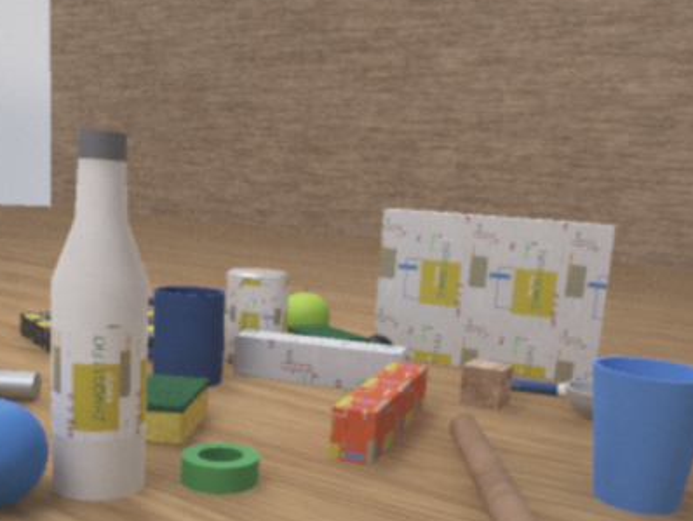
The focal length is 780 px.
If I'm looking through this camera, how far away is the mug at pixel 188,331?
Answer: roughly 78.6 centimeters
Guess how far the spot at 35,427 is from the lens.
Answer: roughly 46.4 centimeters
Tell me the distance from the viewpoint to the box at pixel 376,413.
Answer: roughly 59.1 centimeters
How far is the spot at 446,272 from where the picture was taken?
Answer: roughly 100.5 centimeters
The spot at 375,467 is how far from the camera?
Answer: roughly 59.0 centimeters
Camera-to-spot at 227,450 range?
Answer: roughly 55.4 centimeters
